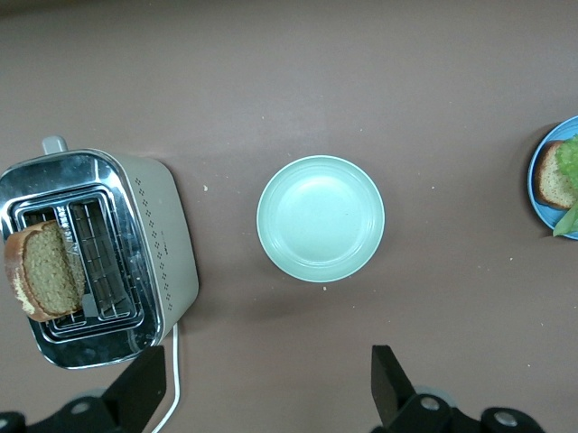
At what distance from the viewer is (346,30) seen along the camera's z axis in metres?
0.53

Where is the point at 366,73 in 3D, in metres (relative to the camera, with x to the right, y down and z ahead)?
(0.115, -0.229, 0.541)

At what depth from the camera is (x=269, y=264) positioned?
0.57 m

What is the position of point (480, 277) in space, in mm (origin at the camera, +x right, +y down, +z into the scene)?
(312, 95, 577)

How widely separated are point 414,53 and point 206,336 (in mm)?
567

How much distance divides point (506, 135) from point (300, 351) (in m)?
0.48

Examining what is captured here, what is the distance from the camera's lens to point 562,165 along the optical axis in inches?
20.75

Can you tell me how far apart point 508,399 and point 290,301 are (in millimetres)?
417

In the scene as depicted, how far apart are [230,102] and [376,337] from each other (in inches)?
17.82

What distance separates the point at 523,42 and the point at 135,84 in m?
0.60

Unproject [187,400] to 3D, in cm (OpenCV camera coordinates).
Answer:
(-18.0, 31.2, 60.0)

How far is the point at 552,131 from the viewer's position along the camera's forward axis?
1.737ft

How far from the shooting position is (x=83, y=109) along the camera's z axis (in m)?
0.55

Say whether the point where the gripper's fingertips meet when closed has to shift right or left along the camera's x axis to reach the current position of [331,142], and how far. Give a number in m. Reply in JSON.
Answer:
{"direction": "right", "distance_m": 0.073}

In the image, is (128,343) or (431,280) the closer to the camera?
(128,343)

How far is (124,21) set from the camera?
1.744 ft

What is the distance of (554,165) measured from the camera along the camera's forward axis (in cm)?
53.0

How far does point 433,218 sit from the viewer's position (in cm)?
56.7

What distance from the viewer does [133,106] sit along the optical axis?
0.55 m

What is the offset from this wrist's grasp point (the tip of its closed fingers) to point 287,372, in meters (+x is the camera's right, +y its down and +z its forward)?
(0.003, 0.197, 0.430)

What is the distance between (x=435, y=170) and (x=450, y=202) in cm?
5.7

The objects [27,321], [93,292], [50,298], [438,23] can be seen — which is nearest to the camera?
[50,298]

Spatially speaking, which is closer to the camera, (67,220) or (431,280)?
(67,220)

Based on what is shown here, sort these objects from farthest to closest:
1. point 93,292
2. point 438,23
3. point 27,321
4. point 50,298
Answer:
point 27,321 > point 438,23 > point 93,292 > point 50,298

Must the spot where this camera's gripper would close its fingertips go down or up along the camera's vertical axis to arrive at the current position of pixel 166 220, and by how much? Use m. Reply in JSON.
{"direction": "up", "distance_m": 0.062}

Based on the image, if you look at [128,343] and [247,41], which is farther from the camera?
[247,41]

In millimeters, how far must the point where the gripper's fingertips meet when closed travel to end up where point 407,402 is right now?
73
